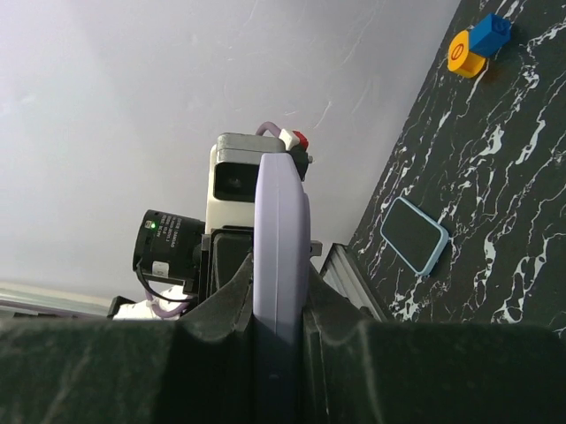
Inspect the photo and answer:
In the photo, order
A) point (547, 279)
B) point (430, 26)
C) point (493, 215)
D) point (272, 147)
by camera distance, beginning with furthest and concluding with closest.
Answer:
point (430, 26), point (493, 215), point (547, 279), point (272, 147)

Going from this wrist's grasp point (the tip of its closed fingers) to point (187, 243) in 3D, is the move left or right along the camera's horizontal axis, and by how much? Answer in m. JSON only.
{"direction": "left", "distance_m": 0.081}

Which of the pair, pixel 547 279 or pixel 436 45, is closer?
pixel 547 279

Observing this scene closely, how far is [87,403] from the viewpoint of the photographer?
0.03 m

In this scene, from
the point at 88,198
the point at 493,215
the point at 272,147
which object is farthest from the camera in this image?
the point at 88,198

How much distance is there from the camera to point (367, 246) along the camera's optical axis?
2.232 feet

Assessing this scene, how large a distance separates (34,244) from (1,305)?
5.78 inches

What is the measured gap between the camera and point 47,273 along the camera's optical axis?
764 mm

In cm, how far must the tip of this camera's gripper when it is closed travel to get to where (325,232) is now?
65.6

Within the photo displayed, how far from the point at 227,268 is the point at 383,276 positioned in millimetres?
455

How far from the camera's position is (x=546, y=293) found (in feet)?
1.08

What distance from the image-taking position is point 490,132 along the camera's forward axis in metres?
0.45

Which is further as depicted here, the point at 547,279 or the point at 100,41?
the point at 100,41

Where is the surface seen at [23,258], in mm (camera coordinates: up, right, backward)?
(-93, -563, -742)

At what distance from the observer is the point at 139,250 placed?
0.28m

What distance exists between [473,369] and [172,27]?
0.69 metres

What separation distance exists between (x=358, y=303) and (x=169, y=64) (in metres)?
0.56

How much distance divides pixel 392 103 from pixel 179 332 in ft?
2.39

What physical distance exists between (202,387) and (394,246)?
1.845 feet

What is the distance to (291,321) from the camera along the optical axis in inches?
3.20

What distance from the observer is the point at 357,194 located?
2.505 ft

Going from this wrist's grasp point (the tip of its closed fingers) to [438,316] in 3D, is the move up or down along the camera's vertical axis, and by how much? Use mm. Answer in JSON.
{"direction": "down", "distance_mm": 114}

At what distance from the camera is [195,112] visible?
0.66 meters

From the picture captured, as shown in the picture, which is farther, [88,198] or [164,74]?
[88,198]

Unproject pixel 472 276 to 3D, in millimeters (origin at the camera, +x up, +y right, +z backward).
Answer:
(-74, 230, -418)

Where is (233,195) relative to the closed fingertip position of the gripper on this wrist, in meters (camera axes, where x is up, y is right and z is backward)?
(0.032, -0.030, -0.069)

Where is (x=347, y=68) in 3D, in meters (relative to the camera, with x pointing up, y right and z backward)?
(0.277, 0.120, -0.651)
